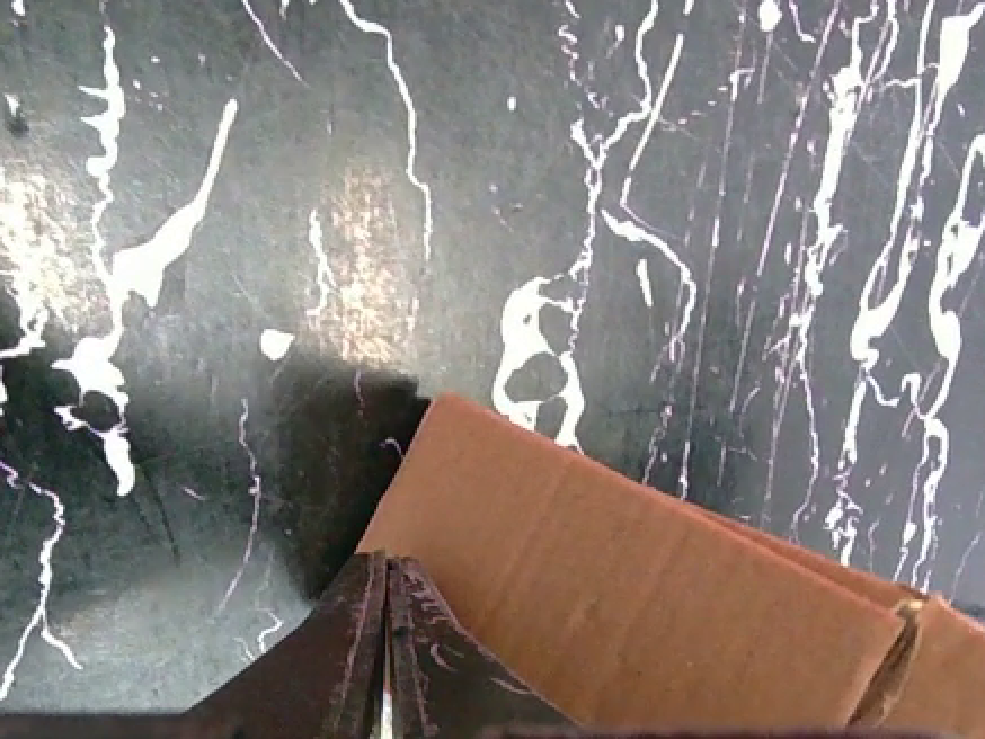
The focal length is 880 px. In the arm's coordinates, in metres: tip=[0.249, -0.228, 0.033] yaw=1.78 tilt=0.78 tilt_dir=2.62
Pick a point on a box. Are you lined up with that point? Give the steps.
Box: pixel (641, 607)
Going straight down, the gripper lands at: (315, 531)
Error right in the image ≈ 0.012 m
Error up in the image ≈ 0.011 m, after correcting for the viewing angle (in raw pixels, the point is below the landing spot)
Image right, in the arm's axes = (cos(yaw), sin(yaw)) = (cos(1.78), sin(1.78)) = (-0.208, 0.978)
Image up, in the arm's axes = (-sin(yaw), cos(yaw)) = (-0.978, -0.208)
Move = error right × image right + error up × image up = 0.012 × (-0.208, 0.978) + 0.011 × (-0.978, -0.208) = (-0.013, 0.009) m
Goal = tip + move = (0.249, -0.228) + (-0.013, 0.009) = (0.236, -0.219) m
Distance to move = √((-0.013)² + 0.009²) = 0.016 m
Lined up (within 0.02 m)? 0.016 < 0.02, so yes
